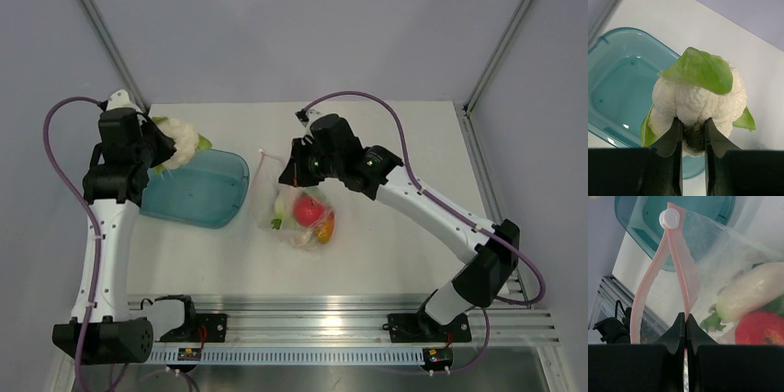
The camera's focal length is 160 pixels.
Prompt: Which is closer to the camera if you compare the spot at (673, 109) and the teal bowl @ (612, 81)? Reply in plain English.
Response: It's the spot at (673, 109).

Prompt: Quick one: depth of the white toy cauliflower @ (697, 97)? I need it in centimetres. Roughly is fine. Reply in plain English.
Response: 12 centimeters from the camera.

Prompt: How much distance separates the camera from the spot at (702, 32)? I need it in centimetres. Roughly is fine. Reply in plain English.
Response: Roughly 53 centimeters.

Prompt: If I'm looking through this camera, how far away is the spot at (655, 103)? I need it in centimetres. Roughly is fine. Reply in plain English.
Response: Close to 14 centimeters.

